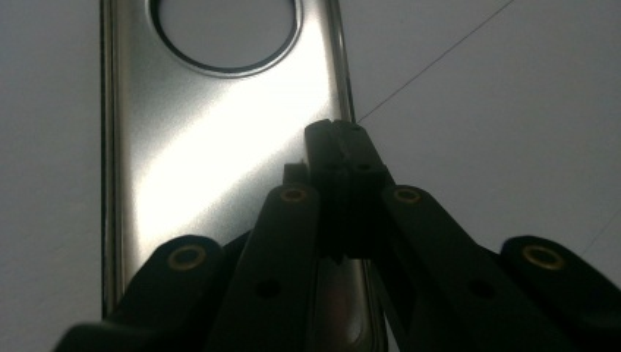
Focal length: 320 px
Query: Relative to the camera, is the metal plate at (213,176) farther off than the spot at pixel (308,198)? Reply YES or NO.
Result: YES
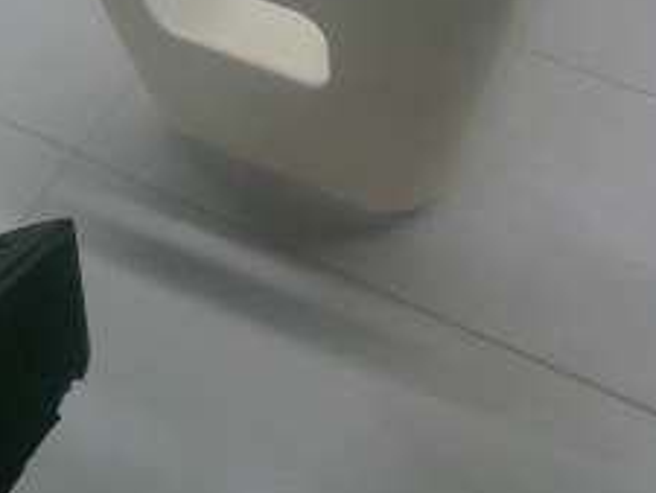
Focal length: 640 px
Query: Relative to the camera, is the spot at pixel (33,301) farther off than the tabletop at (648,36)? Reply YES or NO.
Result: NO
